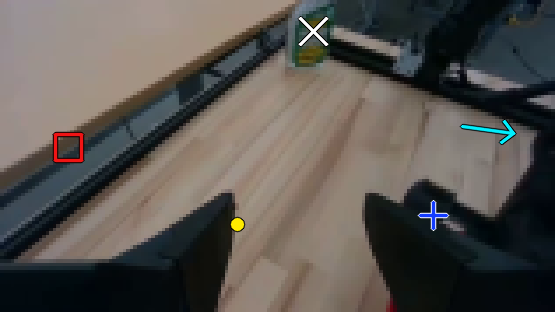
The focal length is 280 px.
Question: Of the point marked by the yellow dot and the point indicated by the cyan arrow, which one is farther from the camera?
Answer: the point indicated by the cyan arrow

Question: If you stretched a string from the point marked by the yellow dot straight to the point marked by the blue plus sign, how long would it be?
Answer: 10.3 in

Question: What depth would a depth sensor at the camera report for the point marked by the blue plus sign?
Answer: 8.9 in

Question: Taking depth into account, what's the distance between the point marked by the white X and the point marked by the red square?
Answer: 20.7 in

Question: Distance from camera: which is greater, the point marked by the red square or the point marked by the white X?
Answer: the point marked by the white X

